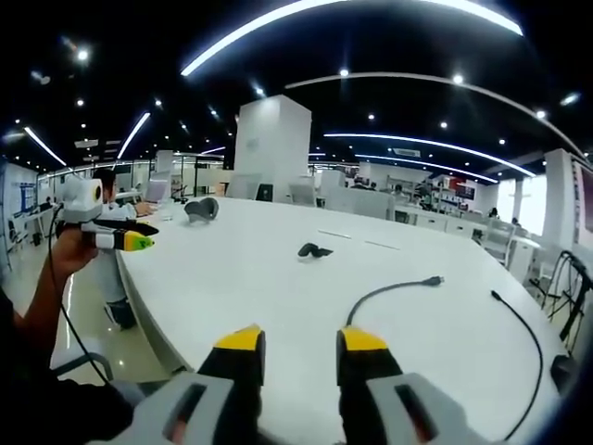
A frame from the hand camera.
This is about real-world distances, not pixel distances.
Pixel x=266, y=104 and pixel x=332, y=347 are 12 ft apart.
Measured from the camera, pixel x=266, y=104 is 9 ft away.
Measured in 3D, the distance from pixel x=170, y=110 to pixel x=246, y=238 is 15 ft.
Measured point to point, the small black strap near x=313, y=249 and pixel x=278, y=120 are 10 ft apart.
The vector from pixel x=445, y=305 to pixel x=178, y=132 has a length of 21 ft.
The range from the camera to pixel x=278, y=120 is 9 ft.
